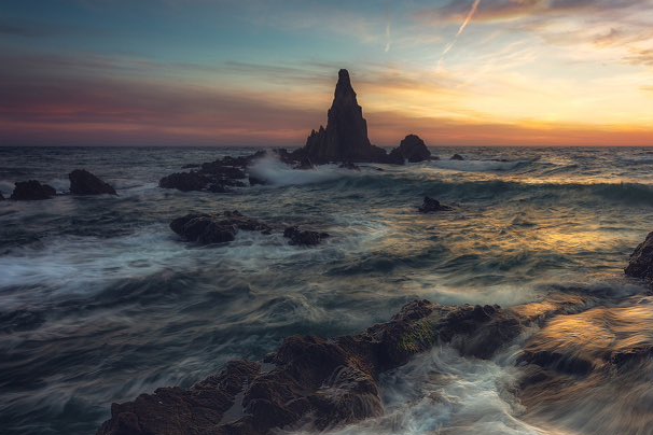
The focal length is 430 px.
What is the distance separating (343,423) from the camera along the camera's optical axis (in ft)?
14.6

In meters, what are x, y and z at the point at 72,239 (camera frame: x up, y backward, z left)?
(-0.97, -17.80, 8.98)

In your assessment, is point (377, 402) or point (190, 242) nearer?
point (377, 402)

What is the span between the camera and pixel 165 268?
13094 millimetres

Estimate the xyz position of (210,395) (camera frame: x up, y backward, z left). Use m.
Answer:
(-1.99, -4.90, 1.23)

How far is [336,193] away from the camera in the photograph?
3493 centimetres

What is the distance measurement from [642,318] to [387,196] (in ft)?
83.9

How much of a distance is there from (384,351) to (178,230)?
529 inches

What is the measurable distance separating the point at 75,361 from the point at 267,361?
358cm

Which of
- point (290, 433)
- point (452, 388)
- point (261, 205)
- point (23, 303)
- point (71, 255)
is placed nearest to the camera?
point (290, 433)

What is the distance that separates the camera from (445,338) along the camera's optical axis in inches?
248

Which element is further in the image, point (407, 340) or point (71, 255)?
point (71, 255)

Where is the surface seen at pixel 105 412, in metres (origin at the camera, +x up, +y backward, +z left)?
(-2.66, -6.18, 2.88)

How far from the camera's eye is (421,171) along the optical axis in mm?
49962

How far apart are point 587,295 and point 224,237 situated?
1212 cm

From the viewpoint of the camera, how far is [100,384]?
690 centimetres

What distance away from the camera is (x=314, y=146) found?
73.3 m

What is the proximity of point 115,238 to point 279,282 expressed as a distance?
364 inches

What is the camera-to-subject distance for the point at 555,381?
506cm

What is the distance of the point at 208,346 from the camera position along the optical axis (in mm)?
7961

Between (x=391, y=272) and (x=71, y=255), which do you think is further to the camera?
(x=71, y=255)

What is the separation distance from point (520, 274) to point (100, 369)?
903 centimetres

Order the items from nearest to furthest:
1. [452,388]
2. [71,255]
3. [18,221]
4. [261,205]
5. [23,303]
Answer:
1. [452,388]
2. [23,303]
3. [71,255]
4. [18,221]
5. [261,205]
